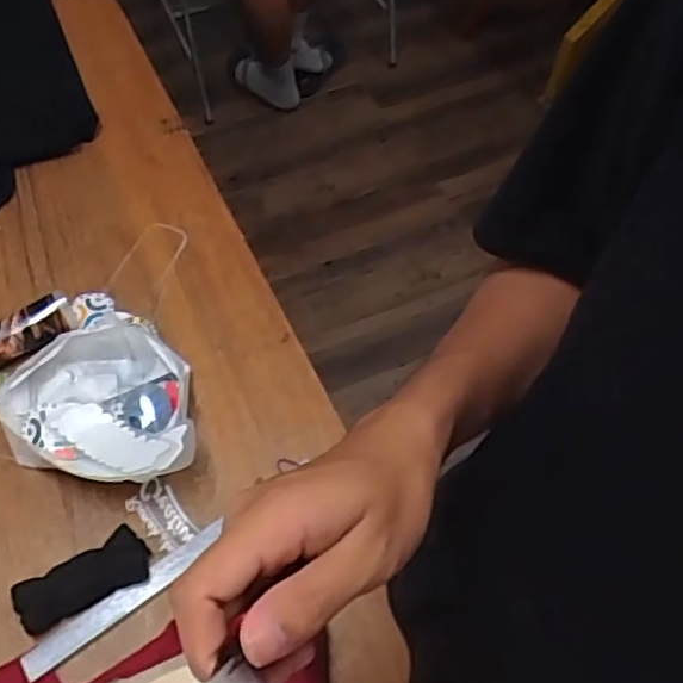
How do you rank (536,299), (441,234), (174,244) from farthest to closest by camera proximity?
(441,234)
(174,244)
(536,299)

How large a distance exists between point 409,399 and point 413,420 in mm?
17

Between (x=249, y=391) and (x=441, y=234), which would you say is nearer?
(x=249, y=391)

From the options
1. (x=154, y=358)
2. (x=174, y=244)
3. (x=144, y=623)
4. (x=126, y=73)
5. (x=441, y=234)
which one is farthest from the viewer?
(x=441, y=234)

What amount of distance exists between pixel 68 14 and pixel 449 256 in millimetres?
1118

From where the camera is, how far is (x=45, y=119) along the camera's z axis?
1.378 m

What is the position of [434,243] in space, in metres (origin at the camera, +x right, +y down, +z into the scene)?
(0.238, -0.255, 1.970)

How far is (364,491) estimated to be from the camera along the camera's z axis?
0.291 m

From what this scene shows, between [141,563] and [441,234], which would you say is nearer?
[141,563]

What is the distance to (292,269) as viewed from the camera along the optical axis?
1.880 meters

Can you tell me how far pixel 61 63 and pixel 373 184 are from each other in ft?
3.221

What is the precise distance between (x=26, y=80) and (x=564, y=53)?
146.9cm

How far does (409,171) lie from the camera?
2.150 meters

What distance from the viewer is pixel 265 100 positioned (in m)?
2.206

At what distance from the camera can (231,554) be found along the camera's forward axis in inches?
10.50

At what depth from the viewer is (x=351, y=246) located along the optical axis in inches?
76.59

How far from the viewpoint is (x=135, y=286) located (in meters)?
0.901

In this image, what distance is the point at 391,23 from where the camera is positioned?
7.805 ft

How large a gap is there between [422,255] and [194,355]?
1.173 meters

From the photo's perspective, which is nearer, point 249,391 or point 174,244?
point 249,391

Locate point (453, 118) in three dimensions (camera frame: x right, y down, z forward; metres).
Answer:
(0.333, -0.670, 2.263)

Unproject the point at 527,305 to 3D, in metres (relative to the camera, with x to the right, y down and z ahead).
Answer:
(0.102, -0.021, 0.430)

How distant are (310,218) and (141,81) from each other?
0.915 m
